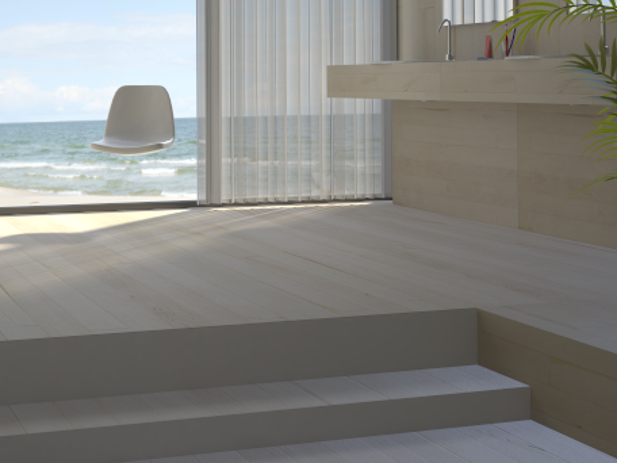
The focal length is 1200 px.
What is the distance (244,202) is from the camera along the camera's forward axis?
652cm

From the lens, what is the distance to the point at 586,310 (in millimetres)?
3778

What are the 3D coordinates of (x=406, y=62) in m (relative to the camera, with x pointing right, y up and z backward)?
(0.47, 0.80, -5.76)

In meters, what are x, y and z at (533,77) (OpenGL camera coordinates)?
(0.89, 0.61, -4.85)

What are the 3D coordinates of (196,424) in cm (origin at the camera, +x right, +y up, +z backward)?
(-29, -49, -316)

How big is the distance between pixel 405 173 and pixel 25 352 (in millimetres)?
3733

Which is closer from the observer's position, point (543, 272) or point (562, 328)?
point (562, 328)

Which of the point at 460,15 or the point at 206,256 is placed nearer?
the point at 206,256

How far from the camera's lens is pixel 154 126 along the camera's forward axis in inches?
237

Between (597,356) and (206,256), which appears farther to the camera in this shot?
(206,256)

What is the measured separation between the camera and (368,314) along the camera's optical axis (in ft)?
12.0

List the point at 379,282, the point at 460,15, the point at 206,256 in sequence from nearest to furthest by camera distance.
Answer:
the point at 379,282 < the point at 206,256 < the point at 460,15

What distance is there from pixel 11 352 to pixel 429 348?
1262 millimetres

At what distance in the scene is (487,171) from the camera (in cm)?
593

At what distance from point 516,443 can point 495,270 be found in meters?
1.26

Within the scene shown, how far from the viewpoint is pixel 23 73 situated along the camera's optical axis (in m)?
16.0

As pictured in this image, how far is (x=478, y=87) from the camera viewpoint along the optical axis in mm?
5215

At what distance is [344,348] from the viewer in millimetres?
3620

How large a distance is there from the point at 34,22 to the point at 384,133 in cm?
1028

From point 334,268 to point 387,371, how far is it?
0.88 meters

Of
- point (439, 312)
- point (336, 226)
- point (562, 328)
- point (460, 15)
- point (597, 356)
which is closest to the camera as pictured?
point (597, 356)

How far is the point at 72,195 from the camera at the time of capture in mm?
16441

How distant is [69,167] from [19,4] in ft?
7.71
